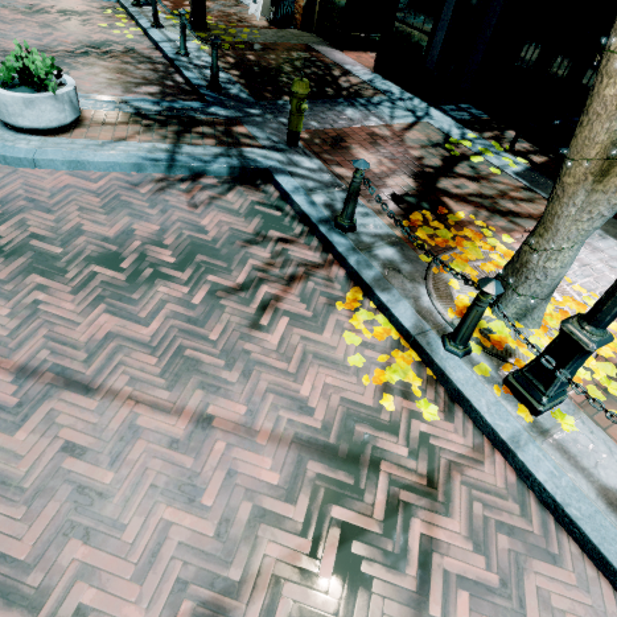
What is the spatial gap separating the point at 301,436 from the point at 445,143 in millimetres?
6414

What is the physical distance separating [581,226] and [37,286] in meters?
4.88

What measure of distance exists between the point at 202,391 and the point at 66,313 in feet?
4.81

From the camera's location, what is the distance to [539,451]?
3.36 meters

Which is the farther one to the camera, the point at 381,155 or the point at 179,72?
the point at 179,72

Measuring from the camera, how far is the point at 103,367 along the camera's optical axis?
3.42m

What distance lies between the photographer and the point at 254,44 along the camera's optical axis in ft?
33.6

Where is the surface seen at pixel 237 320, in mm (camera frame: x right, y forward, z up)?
(-674, 3997, -101)

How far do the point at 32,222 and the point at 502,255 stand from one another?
5.43m

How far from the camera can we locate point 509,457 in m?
3.39

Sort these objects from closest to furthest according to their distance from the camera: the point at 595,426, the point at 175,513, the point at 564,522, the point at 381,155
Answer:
the point at 175,513, the point at 564,522, the point at 595,426, the point at 381,155

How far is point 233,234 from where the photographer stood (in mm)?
4908

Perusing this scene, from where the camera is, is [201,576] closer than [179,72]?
Yes

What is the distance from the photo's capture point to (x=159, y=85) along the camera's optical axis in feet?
25.4

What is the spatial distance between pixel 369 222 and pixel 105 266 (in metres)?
3.08

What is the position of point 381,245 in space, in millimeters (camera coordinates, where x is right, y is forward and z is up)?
(860, 4982, 765)

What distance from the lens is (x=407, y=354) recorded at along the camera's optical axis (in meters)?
4.03

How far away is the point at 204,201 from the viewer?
528 cm

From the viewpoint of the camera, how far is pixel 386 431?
11.3 feet

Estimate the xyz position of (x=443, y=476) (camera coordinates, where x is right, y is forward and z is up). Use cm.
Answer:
(101, 325, -125)

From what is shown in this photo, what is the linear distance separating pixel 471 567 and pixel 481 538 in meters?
0.22

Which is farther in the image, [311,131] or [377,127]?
[377,127]

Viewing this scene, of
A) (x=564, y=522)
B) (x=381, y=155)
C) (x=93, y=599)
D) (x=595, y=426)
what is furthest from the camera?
(x=381, y=155)
